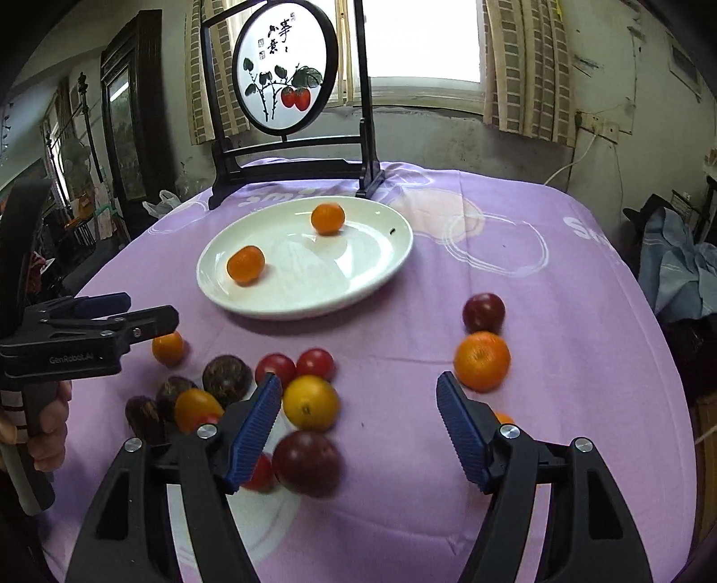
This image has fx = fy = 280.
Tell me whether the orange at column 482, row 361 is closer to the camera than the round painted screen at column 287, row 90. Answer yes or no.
Yes.
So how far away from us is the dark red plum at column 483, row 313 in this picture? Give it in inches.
Around 8.3 in.
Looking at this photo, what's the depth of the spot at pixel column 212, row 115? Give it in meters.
Around 0.427 m.
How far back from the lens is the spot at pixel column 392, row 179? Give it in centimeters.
Around 50.5 cm.
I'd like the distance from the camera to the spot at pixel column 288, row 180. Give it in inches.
Around 21.3 in.
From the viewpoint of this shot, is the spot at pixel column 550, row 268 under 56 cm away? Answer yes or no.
Yes.
